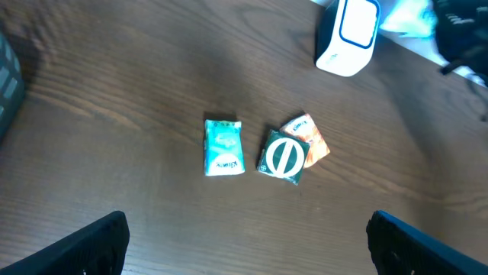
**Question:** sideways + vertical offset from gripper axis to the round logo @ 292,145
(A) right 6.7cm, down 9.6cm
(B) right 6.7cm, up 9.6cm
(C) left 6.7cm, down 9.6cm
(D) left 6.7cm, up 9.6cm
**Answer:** A

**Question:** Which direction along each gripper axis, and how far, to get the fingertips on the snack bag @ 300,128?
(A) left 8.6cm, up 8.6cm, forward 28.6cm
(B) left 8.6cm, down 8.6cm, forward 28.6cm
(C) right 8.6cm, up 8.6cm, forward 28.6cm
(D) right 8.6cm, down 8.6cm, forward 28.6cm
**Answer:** D

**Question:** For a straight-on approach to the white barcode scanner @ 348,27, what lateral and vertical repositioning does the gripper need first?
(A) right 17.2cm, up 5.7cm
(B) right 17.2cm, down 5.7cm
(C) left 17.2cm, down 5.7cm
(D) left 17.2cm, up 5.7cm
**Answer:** A

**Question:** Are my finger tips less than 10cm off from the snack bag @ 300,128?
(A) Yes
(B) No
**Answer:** B

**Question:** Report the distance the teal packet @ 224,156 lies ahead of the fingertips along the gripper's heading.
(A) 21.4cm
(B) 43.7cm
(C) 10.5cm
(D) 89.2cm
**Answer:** A

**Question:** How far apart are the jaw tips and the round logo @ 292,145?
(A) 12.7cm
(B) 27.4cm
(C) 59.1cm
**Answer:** B

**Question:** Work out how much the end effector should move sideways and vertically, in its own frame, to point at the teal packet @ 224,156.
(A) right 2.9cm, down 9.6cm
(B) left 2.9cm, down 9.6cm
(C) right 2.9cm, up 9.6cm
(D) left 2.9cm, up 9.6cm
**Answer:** B

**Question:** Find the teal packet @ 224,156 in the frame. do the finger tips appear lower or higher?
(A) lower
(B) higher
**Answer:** A

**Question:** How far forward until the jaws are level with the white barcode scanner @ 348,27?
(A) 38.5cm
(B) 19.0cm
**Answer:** A

